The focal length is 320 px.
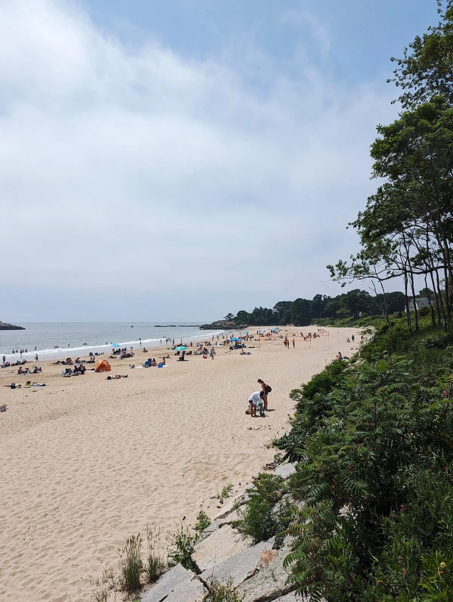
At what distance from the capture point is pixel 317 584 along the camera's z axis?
260cm

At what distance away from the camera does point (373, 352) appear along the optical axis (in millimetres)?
13297

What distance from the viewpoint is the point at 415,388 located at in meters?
3.95

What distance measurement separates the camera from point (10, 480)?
27.6ft

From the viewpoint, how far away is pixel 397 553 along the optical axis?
2436mm

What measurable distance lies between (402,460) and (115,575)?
4.64 meters

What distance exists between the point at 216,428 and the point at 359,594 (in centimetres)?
928

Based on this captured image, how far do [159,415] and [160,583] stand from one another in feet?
31.3

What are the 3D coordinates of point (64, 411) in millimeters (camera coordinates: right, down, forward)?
(-8136, 5522, 16078)

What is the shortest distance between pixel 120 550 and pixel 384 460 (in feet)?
16.2

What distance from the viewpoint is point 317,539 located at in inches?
113

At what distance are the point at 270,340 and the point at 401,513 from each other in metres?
65.5

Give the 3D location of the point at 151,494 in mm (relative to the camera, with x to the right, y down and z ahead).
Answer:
(-1680, 4359, 7219)

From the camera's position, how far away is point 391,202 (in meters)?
14.1

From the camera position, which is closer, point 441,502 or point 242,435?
point 441,502

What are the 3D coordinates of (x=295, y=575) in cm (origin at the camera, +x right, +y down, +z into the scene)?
(59, 236, 276)

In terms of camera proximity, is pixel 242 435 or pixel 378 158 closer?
pixel 242 435

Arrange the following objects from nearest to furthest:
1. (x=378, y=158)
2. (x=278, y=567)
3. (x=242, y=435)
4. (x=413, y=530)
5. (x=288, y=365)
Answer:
(x=413, y=530)
(x=278, y=567)
(x=242, y=435)
(x=378, y=158)
(x=288, y=365)

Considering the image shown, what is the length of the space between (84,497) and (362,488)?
6.87 metres

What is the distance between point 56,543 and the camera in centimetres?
590

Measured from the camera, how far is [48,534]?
6164mm

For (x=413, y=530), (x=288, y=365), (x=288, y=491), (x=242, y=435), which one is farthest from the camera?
(x=288, y=365)
